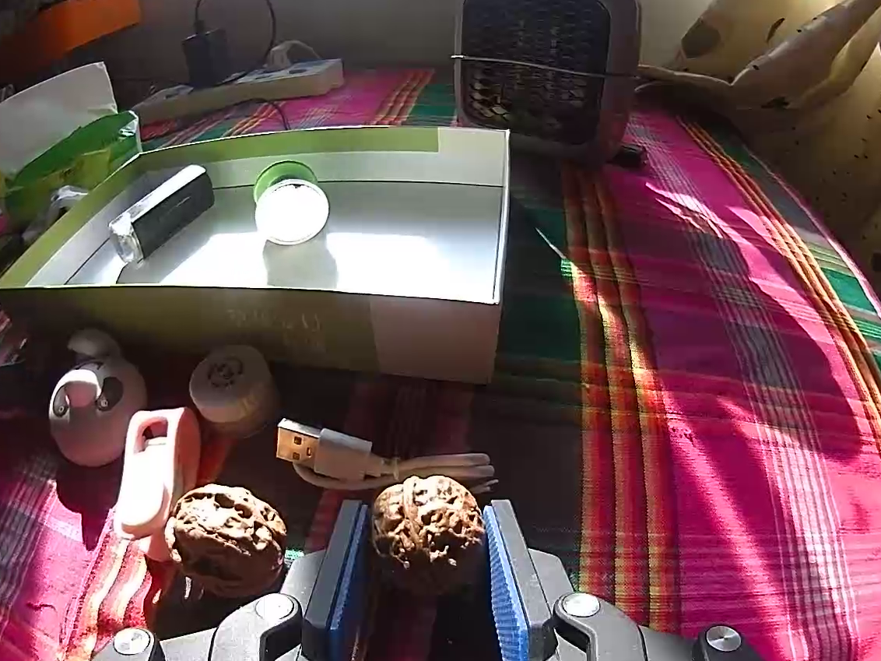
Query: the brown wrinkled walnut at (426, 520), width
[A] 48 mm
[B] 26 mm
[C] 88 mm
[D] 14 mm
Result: B
